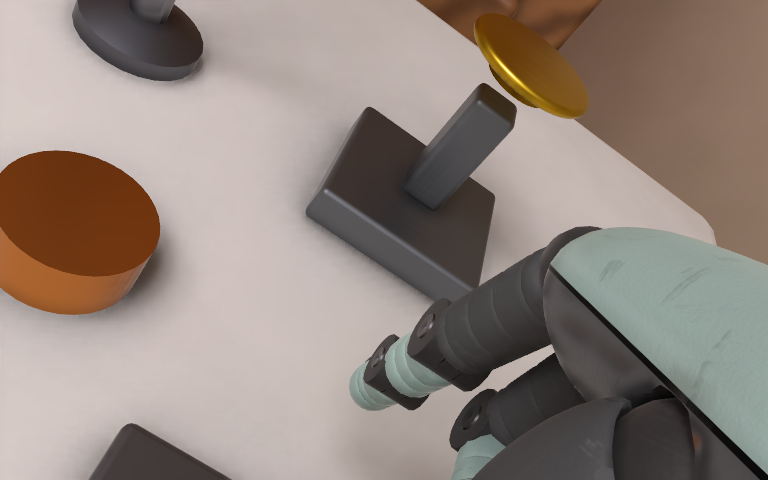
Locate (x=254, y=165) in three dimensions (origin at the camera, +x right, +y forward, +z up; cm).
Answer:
(-5.4, 30.7, 3.1)

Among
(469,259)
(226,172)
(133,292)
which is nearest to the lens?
(133,292)

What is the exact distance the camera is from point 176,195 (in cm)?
27.1

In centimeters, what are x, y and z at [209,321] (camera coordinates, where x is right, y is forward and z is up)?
(-5.8, 24.4, -2.7)

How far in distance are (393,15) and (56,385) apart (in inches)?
13.72

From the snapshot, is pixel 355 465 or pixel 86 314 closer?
pixel 86 314

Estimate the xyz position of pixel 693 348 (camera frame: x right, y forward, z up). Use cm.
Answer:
(3.2, 7.6, -1.1)

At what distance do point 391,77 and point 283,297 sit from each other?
0.197 metres

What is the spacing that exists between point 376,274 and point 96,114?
0.126 meters

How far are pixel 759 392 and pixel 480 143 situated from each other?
0.240m

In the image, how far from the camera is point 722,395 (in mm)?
68

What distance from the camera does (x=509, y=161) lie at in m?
0.441

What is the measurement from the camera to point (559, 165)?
477mm

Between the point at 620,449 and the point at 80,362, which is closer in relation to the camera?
the point at 620,449

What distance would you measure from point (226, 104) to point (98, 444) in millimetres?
170

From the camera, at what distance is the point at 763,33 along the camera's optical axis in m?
1.040

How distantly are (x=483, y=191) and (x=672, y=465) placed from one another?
0.297 meters

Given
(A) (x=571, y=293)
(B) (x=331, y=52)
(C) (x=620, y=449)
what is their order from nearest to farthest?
(C) (x=620, y=449)
(A) (x=571, y=293)
(B) (x=331, y=52)

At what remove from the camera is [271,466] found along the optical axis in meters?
0.223

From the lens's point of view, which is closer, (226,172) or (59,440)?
(59,440)

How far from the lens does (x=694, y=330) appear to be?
3.09 inches

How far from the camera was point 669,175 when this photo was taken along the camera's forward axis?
1.199m

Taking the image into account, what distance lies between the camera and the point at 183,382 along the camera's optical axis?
0.224 m
